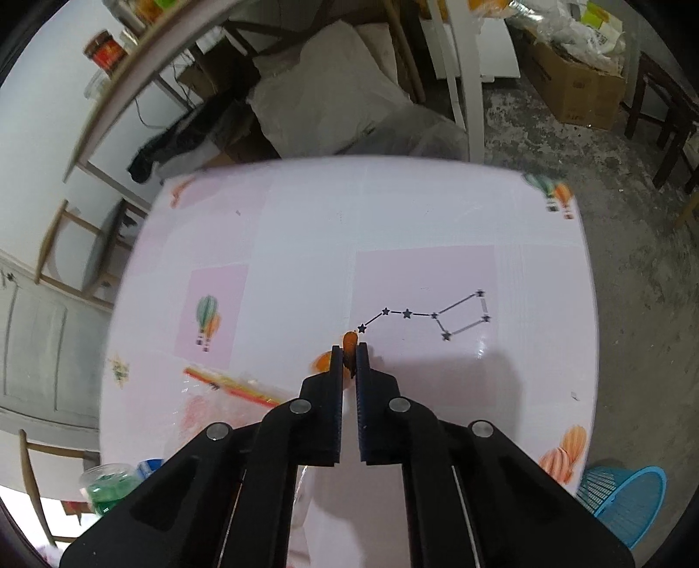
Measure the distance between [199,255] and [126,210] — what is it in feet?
3.43

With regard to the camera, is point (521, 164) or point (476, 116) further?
point (521, 164)

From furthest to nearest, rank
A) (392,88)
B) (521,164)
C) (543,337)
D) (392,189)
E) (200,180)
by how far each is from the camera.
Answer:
(392,88), (521,164), (200,180), (392,189), (543,337)

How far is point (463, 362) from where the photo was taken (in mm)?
137

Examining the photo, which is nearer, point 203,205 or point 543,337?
point 543,337

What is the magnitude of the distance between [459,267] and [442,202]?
0.05 metres

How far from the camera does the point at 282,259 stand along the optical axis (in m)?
0.21

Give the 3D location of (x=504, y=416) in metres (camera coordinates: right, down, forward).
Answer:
(0.087, 0.070, 0.117)

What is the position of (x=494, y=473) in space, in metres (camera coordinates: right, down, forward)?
(0.039, 0.049, 0.050)

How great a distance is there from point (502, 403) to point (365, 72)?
1002 mm

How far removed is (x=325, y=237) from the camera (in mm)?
205

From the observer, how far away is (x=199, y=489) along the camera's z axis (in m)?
0.04

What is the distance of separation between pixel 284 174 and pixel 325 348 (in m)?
0.19

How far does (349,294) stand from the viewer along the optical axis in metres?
0.18

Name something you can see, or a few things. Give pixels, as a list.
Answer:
- orange scrap (350, 340)

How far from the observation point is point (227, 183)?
0.30m

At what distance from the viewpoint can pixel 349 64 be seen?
26.94 inches

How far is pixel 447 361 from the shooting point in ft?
0.46
